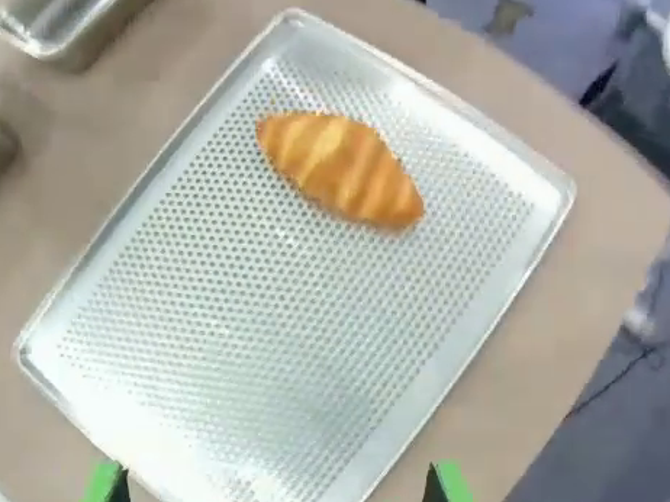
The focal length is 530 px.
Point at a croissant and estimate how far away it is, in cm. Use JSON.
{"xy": [337, 166], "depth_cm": 37.2}
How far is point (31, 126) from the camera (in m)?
0.459
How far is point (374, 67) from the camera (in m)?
0.424
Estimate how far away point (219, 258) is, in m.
0.424
